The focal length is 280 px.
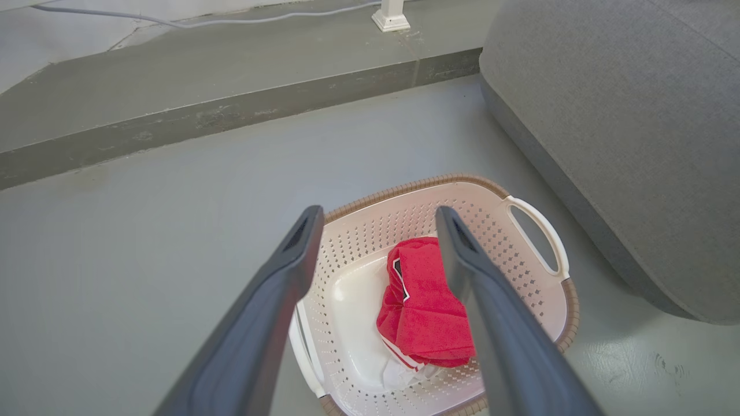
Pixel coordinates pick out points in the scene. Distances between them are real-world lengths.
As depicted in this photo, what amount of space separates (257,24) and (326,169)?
1.341ft

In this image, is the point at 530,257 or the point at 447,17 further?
the point at 447,17

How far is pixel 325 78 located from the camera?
0.56 m

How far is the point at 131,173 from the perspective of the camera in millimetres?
510

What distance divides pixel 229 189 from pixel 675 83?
2.063 ft

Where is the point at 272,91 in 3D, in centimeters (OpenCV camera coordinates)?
(-18.9, -20.7, 54.1)

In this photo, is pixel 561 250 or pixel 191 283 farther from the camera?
pixel 191 283

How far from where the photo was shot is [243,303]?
69 mm

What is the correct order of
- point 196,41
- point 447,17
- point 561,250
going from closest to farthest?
point 561,250 → point 196,41 → point 447,17

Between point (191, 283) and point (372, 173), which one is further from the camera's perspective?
point (372, 173)

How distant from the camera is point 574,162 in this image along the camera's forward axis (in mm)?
409

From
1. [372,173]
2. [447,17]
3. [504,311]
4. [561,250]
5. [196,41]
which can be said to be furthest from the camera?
[447,17]

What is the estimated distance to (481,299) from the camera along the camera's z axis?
70 mm

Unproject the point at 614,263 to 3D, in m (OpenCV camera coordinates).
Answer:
(0.372, 0.100, 0.414)

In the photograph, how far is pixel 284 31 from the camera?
0.64 m

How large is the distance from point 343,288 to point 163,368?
0.26 meters

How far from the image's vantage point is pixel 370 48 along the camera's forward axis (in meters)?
0.62

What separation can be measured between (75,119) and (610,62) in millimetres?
827

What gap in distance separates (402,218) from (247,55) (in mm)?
484

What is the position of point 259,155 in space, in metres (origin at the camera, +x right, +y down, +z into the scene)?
(-0.215, -0.083, 0.546)

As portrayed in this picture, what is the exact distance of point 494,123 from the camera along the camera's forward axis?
0.63 meters

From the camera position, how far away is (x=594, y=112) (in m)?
0.36

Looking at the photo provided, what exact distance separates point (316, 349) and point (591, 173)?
0.42 m
